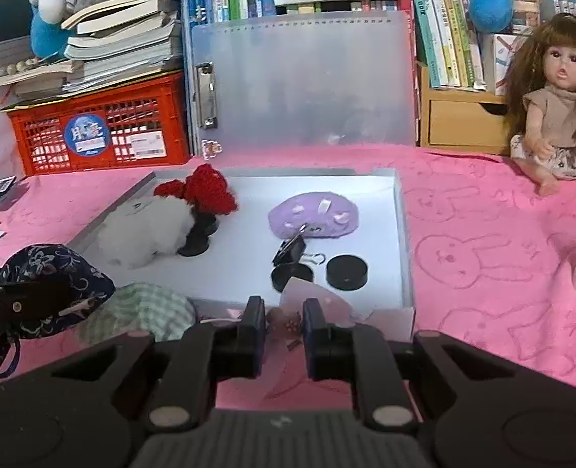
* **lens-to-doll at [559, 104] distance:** 404 mm.
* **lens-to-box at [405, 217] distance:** 319 mm.
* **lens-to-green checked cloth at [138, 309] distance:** 214 mm.
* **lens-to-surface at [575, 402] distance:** 51 mm.
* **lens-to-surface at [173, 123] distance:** 562 mm.
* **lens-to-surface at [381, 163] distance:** 503 mm.
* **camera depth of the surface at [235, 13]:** 504 mm.
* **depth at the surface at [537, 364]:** 203 mm.
